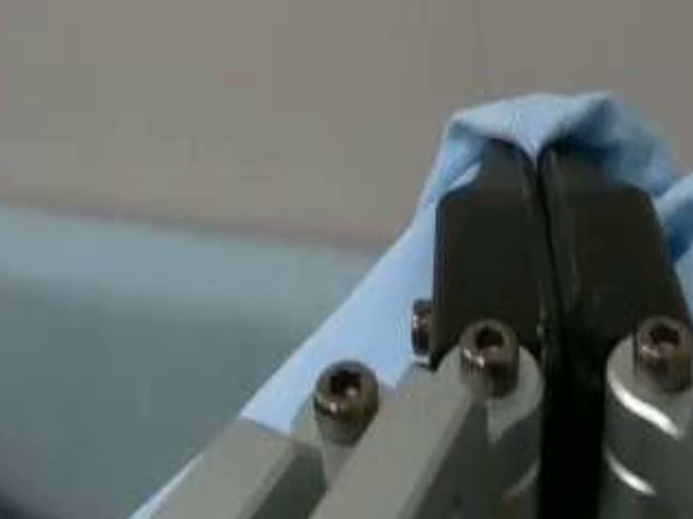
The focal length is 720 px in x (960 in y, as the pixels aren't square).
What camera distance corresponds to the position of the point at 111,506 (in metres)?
1.145

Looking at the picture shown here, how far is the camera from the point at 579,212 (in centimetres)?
11.4

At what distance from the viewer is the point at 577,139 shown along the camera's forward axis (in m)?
0.132

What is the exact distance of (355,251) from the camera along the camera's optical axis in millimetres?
806

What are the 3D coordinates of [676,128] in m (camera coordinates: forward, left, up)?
(0.542, -0.267, 0.078)

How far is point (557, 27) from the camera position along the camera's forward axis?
566mm

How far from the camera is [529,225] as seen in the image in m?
0.116

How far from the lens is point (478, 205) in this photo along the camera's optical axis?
12.1 centimetres

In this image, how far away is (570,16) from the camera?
557 millimetres

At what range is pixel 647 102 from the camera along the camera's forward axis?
1.789 feet
